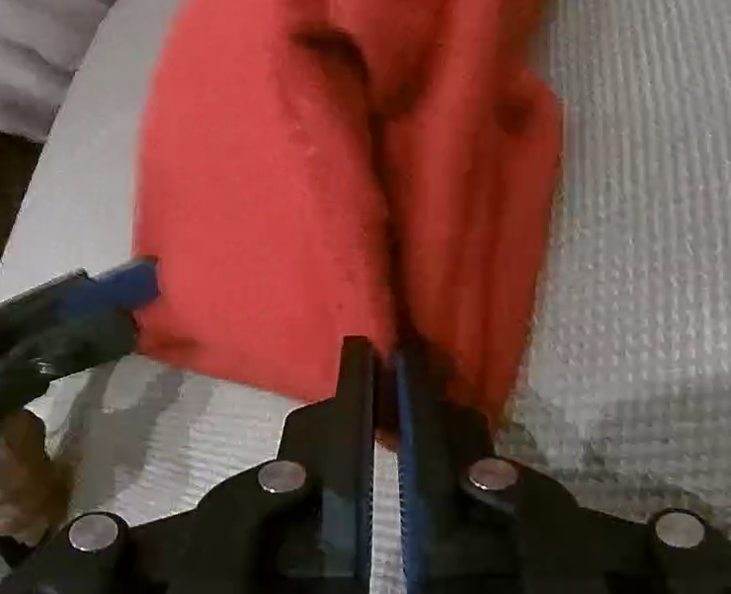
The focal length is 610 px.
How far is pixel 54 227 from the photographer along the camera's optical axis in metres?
0.482

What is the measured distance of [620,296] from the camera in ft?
0.364

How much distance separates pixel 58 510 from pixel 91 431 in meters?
0.051

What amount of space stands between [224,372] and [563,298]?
0.395 feet

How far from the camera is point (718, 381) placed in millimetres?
92

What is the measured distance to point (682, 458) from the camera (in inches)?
3.69

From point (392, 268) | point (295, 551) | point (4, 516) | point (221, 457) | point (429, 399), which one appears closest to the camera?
point (295, 551)

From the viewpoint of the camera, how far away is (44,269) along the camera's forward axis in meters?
0.462

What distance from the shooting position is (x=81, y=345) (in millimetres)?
210

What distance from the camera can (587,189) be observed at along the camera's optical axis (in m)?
0.123

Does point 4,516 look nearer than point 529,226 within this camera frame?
No

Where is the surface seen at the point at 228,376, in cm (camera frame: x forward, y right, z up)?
(19.9, -4.5, -2.7)

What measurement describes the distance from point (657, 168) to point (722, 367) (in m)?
0.043

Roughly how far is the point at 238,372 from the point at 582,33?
14.2cm

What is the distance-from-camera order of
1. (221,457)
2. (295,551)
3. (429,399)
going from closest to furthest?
(295,551) → (429,399) → (221,457)

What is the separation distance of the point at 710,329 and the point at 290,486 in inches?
2.95

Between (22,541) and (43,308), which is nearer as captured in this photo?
(43,308)

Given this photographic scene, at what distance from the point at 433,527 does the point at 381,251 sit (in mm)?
65

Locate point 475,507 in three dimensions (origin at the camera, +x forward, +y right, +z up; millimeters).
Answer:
(75, 14, -28)

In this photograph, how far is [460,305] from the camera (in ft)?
0.404

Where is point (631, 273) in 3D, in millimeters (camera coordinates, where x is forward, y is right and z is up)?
(110, 51, 3)

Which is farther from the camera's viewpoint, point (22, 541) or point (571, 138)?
point (22, 541)

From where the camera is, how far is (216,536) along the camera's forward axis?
0.218ft
